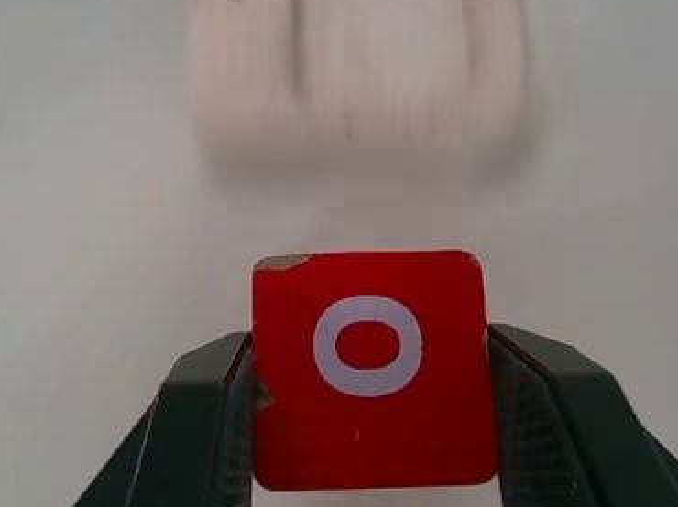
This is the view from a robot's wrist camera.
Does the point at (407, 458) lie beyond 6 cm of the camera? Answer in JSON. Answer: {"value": true}
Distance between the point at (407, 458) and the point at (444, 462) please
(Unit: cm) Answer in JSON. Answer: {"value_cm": 0.5}
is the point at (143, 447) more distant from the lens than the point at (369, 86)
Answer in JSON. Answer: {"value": false}
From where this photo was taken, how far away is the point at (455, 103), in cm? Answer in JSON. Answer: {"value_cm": 14.6}
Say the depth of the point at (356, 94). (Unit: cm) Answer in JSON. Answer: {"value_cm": 14.5}
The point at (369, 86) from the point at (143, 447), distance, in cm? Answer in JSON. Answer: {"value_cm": 9.6}
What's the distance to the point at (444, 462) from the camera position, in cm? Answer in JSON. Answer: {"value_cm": 9.2}
